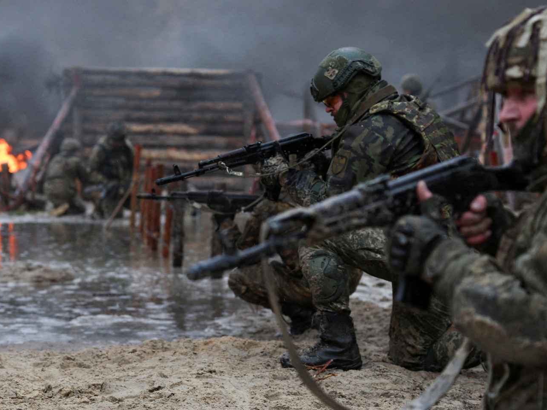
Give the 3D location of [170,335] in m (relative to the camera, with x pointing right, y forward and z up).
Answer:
(-0.82, 6.31, -1.03)

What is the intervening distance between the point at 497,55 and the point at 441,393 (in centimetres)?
106

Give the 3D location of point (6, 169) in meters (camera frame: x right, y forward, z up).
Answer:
(-5.85, 17.51, 0.77)

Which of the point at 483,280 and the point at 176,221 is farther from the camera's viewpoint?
the point at 176,221

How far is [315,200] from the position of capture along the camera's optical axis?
4.96 metres

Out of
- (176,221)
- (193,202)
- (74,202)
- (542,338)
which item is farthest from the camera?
(74,202)

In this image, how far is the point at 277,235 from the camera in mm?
2221

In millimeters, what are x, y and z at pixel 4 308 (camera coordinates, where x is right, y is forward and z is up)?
(-2452, 7286, -949)

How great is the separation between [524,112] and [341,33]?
28030 mm

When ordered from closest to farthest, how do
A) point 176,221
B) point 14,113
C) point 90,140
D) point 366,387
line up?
point 366,387 → point 176,221 → point 90,140 → point 14,113

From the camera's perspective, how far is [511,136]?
2.39m

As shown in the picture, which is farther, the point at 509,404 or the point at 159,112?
the point at 159,112

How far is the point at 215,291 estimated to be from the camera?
8338 mm

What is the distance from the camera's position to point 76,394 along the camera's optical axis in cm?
439

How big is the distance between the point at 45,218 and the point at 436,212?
14740 mm

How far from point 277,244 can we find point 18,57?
30.3 meters

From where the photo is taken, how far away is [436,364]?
490 centimetres

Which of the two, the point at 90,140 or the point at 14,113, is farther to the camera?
the point at 14,113

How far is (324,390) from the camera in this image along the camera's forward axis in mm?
4442

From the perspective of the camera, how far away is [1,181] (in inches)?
698

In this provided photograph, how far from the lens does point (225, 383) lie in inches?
179

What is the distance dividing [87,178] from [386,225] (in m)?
15.8

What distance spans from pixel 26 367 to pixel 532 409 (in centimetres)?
364
